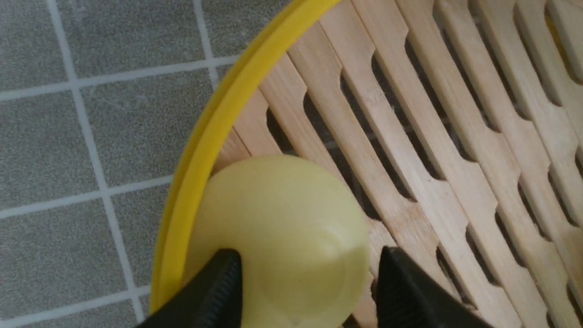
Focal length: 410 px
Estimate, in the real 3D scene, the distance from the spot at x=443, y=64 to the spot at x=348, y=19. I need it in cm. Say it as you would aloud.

four centimetres

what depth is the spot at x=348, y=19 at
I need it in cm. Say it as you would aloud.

fourteen centimetres

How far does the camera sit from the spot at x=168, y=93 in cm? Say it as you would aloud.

sixteen centimetres

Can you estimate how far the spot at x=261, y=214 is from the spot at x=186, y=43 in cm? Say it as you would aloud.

eight centimetres

